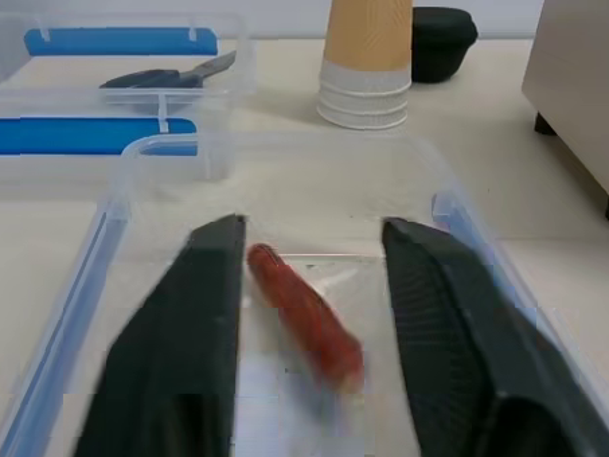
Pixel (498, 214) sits 32.3 cm from the camera.
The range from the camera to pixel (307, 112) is 43.8 cm.
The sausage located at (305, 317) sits 22.0 cm from the camera.
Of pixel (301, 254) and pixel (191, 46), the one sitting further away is pixel (191, 46).
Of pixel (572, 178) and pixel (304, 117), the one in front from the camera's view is pixel (572, 178).
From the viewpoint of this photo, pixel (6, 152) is 31.3 cm away.
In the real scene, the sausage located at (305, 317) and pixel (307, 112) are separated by 25.5 cm, point to point.
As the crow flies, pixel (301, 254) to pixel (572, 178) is 20.2 cm.
